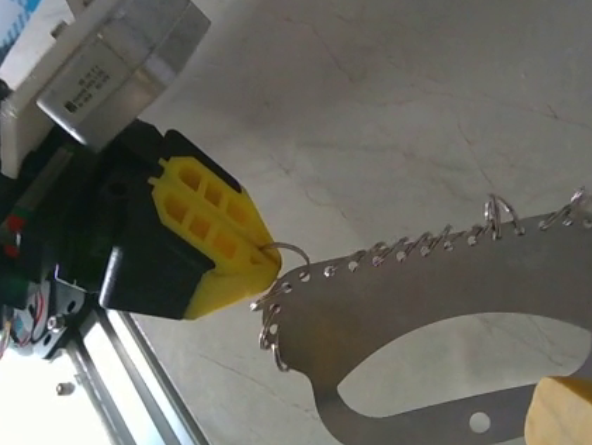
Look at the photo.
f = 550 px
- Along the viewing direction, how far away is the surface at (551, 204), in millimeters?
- 262 mm
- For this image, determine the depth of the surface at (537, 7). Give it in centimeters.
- 28.7 cm
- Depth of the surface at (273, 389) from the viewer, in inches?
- 12.3 in
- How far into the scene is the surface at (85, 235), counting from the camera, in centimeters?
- 19.2 cm
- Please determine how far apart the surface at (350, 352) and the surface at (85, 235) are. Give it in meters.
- 0.112 m
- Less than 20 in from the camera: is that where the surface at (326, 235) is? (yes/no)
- yes
